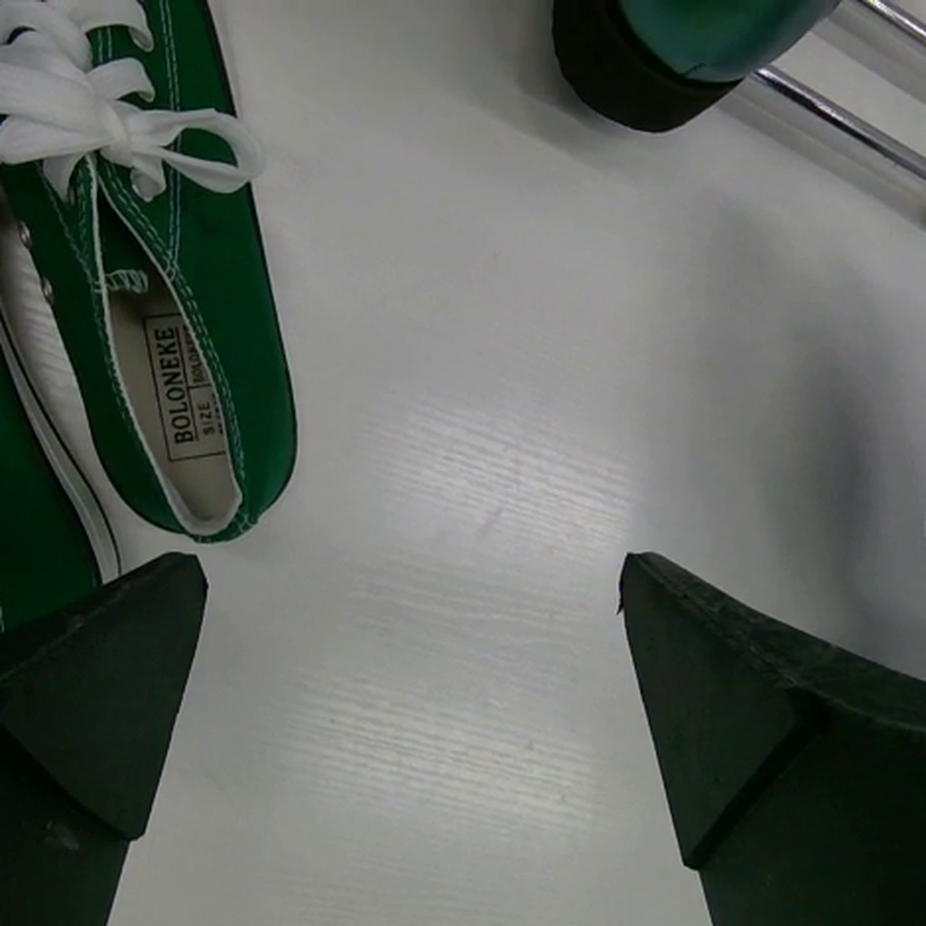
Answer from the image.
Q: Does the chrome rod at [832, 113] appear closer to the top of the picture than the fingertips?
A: yes
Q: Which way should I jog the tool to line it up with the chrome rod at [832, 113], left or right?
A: right
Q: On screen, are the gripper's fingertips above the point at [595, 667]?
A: yes
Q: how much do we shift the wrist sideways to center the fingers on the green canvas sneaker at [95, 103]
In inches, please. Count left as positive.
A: +3.1
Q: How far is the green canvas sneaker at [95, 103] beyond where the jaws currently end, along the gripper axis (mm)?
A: 110
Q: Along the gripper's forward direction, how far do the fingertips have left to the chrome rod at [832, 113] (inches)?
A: 10.3
